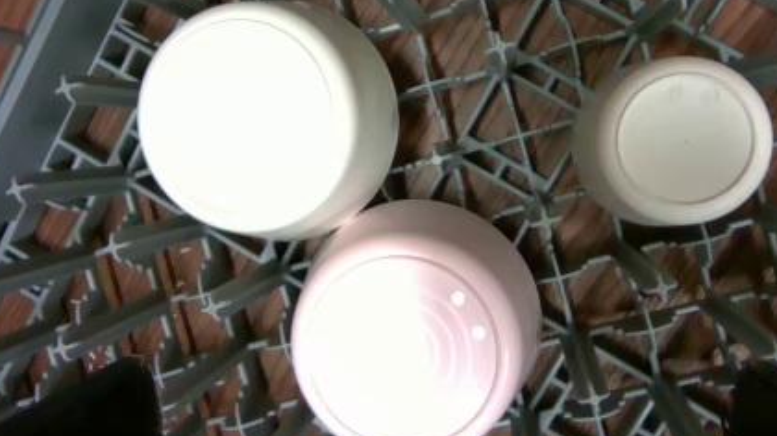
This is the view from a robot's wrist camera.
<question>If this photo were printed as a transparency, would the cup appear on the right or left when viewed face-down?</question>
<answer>Left.</answer>
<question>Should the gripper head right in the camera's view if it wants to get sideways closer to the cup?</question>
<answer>Yes.</answer>
